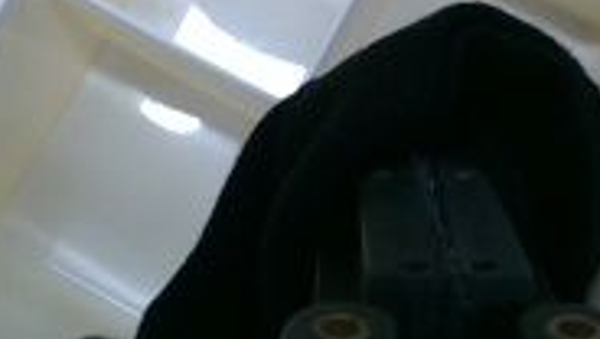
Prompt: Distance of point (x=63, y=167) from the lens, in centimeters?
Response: 17.9

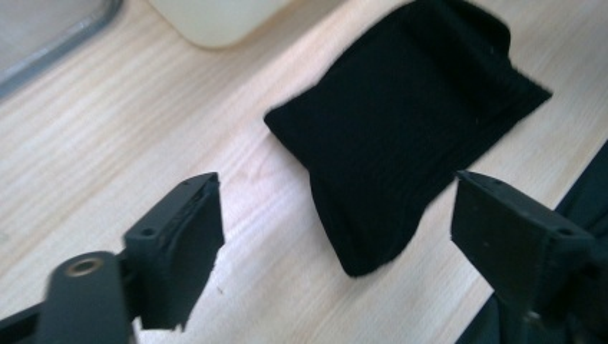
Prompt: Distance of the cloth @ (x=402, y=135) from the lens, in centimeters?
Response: 17.4

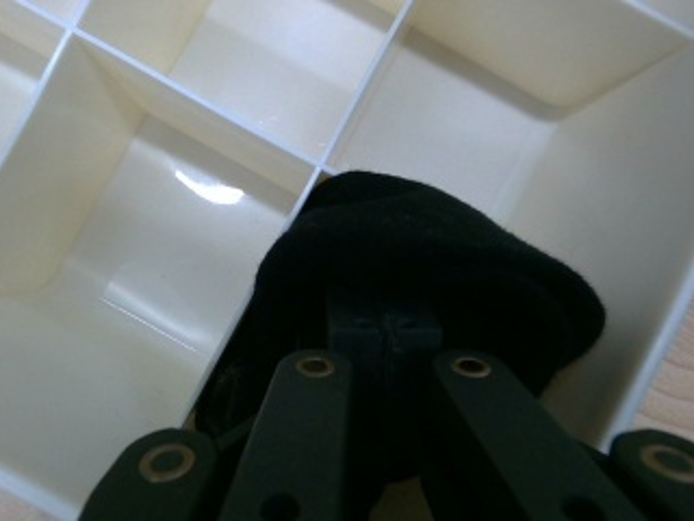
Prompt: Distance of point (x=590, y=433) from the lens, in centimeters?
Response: 7.3

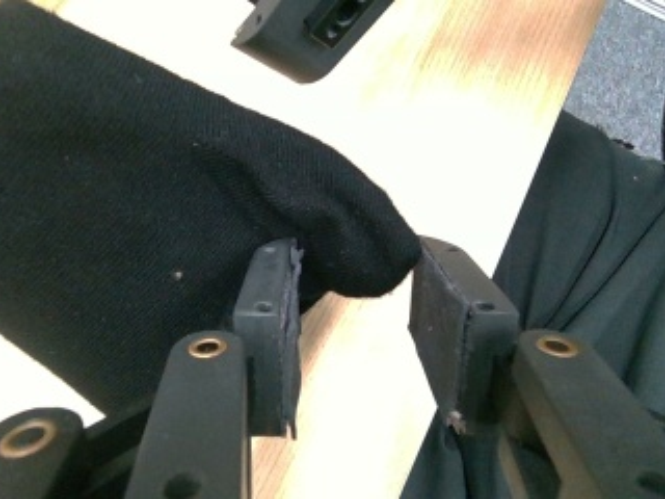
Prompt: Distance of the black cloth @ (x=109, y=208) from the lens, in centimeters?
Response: 10.2

